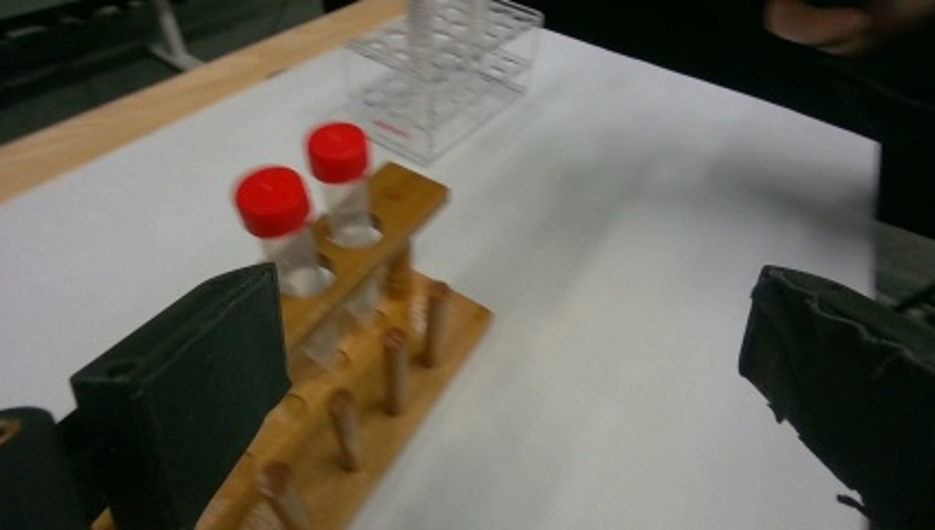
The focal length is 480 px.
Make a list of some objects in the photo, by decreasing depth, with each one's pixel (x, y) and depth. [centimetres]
clear plastic tube rack: [475, 60]; 35.0 cm
wooden test tube rack: [298, 433]; 20.8 cm
clear test tube: [336, 151]; 15.4 cm
clear test tube: [274, 206]; 13.5 cm

